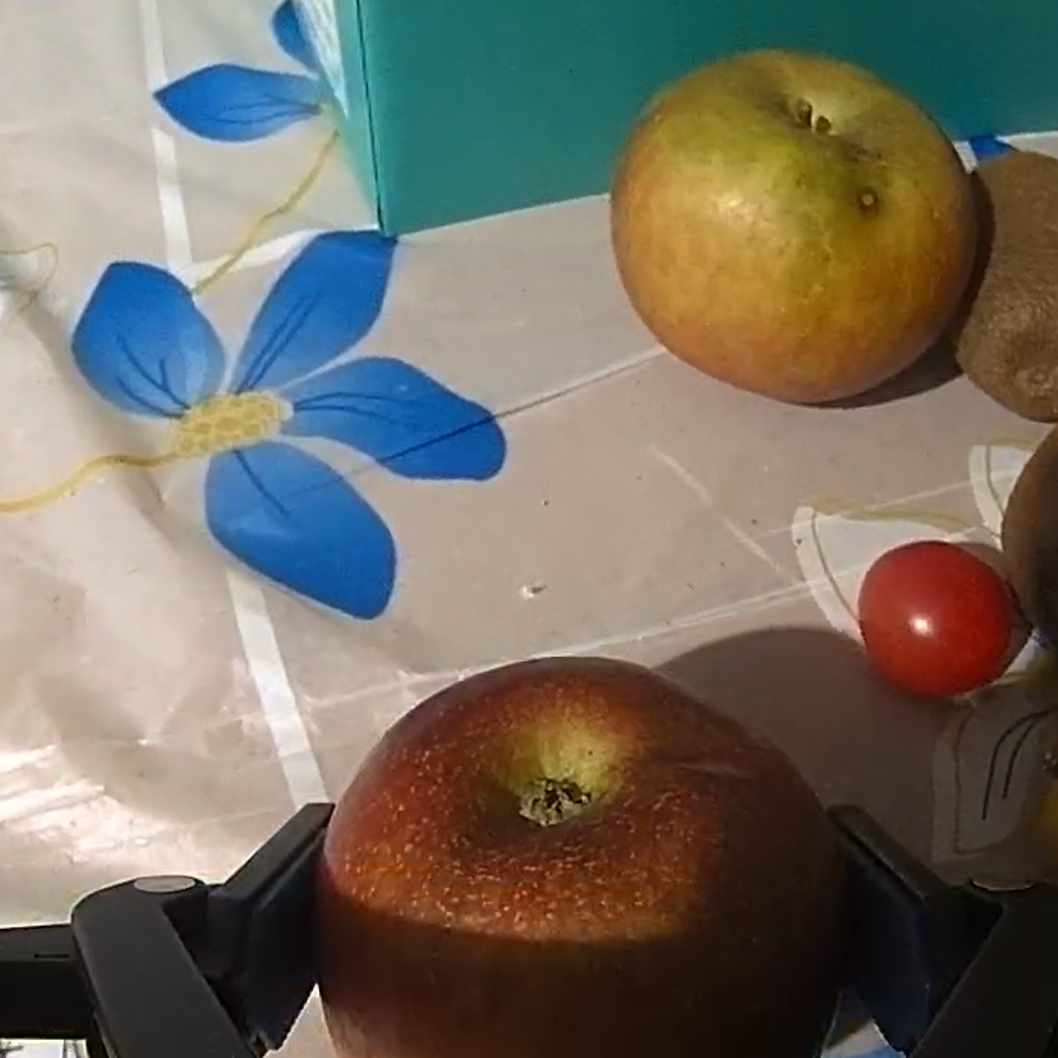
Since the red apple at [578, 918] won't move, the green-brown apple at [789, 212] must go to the left in the image to meet it.
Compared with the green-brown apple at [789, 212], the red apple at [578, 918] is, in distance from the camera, closer.
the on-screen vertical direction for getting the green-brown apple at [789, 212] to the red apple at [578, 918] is down
